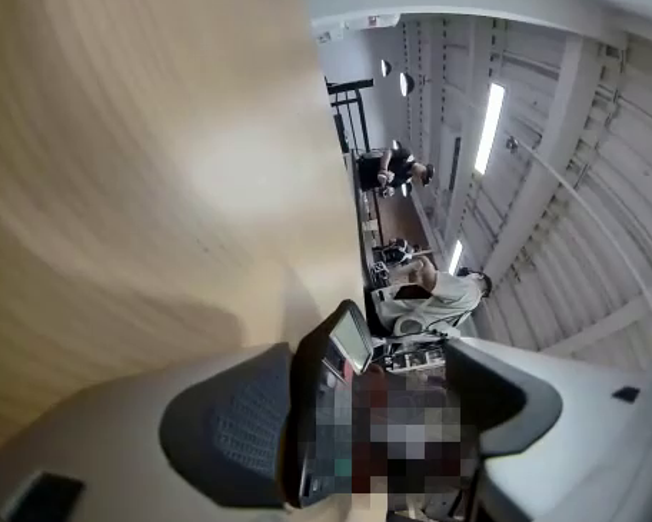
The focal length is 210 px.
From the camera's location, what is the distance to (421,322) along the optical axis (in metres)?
1.094

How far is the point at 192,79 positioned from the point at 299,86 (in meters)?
0.254

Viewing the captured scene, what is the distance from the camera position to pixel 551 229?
169.7 cm

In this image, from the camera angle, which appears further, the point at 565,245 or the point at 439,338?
the point at 565,245

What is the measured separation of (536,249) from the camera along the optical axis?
2024 mm

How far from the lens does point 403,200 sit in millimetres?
4214

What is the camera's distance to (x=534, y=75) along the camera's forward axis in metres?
1.115

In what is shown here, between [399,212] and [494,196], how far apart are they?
76.31 inches

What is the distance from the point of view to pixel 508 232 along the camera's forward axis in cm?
229.3

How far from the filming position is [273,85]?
0.569 ft

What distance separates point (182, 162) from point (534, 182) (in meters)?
2.830

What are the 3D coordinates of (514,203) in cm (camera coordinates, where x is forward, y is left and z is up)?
(218.9, -253.9, 74.2)

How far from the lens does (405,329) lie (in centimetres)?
111.4

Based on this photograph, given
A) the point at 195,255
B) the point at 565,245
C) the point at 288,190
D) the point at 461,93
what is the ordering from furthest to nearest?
the point at 461,93
the point at 565,245
the point at 288,190
the point at 195,255

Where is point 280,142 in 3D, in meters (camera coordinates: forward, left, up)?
(0.190, 0.046, 0.113)

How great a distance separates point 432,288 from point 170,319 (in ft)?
3.842

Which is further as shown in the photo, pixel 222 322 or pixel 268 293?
pixel 268 293

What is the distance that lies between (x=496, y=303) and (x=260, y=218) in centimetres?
449.0

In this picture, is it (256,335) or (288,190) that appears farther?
(288,190)

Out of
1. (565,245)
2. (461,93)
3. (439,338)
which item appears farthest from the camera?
(461,93)

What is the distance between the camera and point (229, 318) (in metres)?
0.101

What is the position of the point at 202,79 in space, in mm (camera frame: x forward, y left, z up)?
(83, 68, 90)

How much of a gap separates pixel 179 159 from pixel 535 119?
3.083 metres
